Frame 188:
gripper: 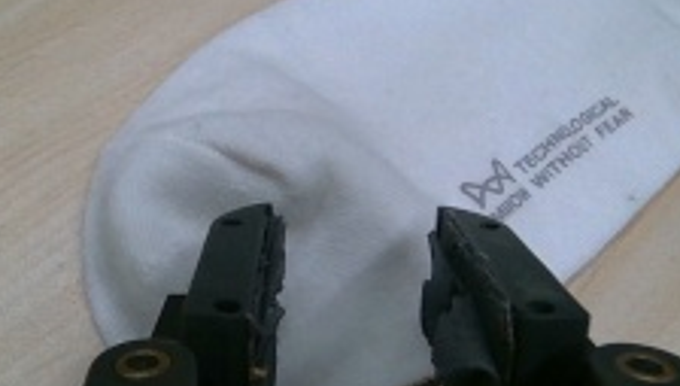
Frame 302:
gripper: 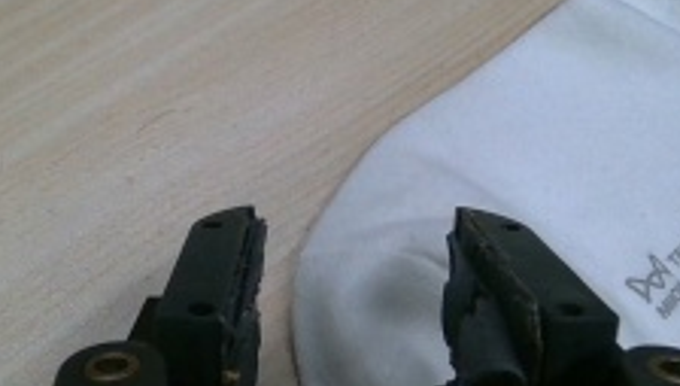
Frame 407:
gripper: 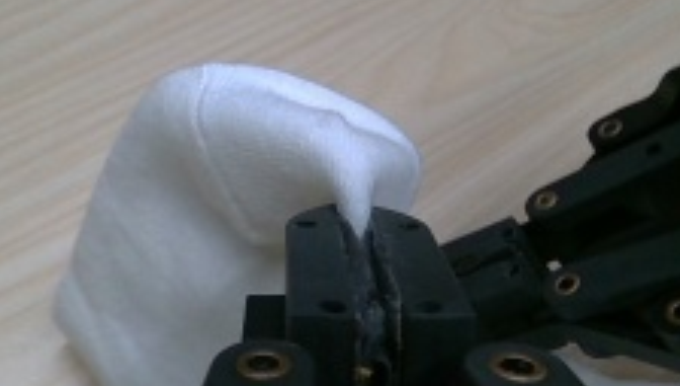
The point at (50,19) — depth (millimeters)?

247

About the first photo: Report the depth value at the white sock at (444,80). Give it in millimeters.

143

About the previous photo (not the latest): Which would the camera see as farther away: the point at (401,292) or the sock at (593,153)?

sock at (593,153)

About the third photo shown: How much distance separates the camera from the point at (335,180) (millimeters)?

98

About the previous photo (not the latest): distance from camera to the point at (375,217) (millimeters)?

131

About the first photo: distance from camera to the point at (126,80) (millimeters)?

135

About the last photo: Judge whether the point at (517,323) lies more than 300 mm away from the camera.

No.

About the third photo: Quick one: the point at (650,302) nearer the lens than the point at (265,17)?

Yes.

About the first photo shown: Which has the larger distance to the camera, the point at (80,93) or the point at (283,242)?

point at (80,93)

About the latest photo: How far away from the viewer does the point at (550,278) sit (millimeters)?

133

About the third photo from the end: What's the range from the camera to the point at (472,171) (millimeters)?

127

